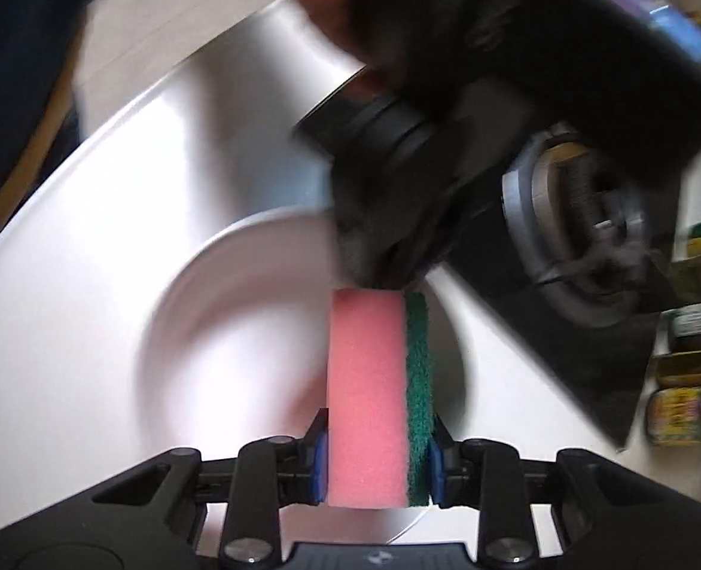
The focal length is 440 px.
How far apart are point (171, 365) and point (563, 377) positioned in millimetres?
295

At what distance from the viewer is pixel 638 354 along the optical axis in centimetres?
38.4

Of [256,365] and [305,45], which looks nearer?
[256,365]

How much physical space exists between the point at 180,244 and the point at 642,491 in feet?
0.78

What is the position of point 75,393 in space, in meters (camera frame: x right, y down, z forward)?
(-0.147, 0.054, 0.199)

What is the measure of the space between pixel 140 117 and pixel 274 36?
11.4 centimetres

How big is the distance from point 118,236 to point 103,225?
0.01 metres

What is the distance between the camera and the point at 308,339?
25.5 centimetres

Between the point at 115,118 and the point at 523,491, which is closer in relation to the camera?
the point at 523,491

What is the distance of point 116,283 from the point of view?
21.9 cm

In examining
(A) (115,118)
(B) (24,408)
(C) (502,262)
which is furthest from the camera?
(C) (502,262)

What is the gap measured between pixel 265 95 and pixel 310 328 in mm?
155

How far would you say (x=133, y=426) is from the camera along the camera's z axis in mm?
208

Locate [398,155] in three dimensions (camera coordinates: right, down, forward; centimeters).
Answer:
(1.1, -3.1, 10.3)

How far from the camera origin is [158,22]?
103.3cm

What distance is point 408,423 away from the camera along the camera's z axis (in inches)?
4.57

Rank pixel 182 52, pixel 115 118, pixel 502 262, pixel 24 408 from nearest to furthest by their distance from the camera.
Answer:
1. pixel 24 408
2. pixel 115 118
3. pixel 502 262
4. pixel 182 52

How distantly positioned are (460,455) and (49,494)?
0.22 meters

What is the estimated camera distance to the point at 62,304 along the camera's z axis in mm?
204

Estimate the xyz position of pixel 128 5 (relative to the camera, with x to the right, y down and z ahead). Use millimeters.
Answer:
(-666, -832, 1007)

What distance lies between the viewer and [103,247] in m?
0.22

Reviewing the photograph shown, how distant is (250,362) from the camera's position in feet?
0.79

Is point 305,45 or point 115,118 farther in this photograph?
point 305,45
